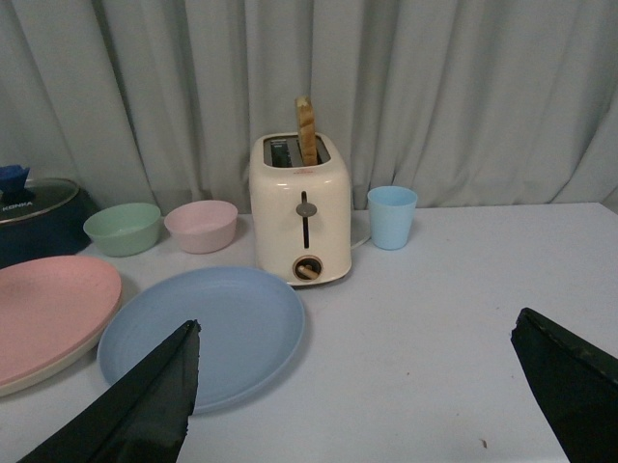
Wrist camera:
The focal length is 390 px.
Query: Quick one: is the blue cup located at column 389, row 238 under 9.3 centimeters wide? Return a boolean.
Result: true
